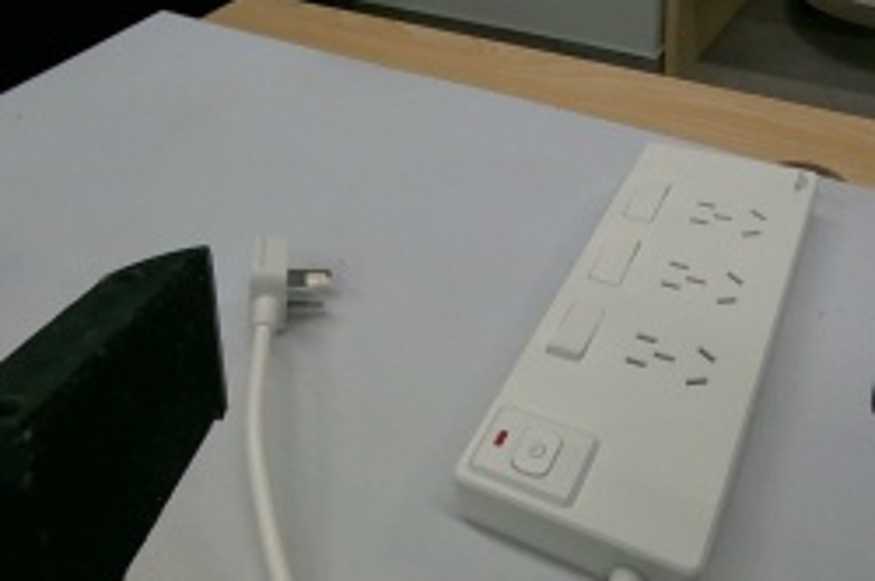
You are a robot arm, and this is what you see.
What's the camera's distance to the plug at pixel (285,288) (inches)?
13.2

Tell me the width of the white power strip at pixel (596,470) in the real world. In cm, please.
8.5

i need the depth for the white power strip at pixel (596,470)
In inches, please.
10.0

